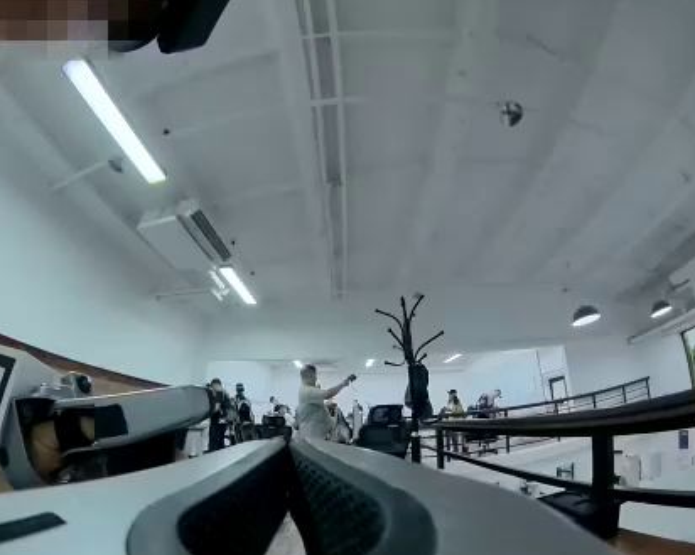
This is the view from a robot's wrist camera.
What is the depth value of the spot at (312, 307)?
606 centimetres
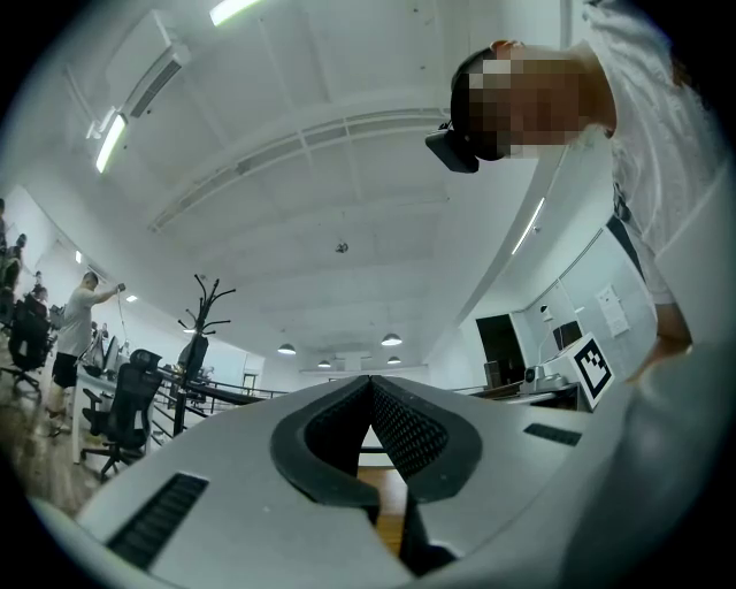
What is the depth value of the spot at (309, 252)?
410 centimetres
